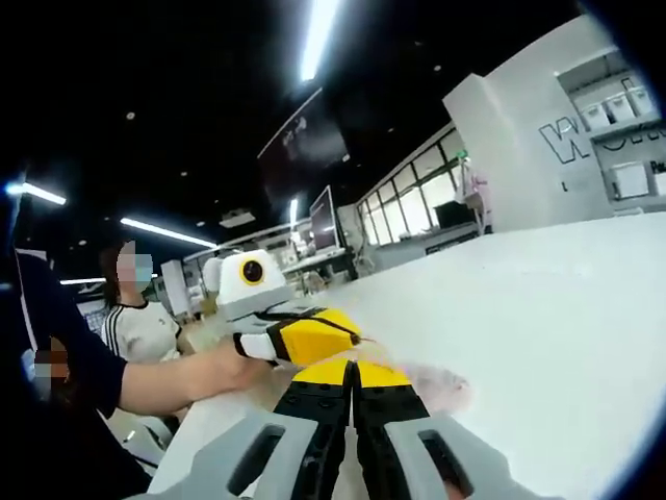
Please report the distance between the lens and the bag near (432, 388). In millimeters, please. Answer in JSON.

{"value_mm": 148}

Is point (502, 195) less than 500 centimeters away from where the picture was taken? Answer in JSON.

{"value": true}

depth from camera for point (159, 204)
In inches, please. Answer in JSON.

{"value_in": 106.2}

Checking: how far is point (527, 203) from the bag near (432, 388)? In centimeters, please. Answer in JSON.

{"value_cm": 253.3}

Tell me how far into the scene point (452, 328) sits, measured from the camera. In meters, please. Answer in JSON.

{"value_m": 0.236}

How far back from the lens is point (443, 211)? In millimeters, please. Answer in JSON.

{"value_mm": 3163}

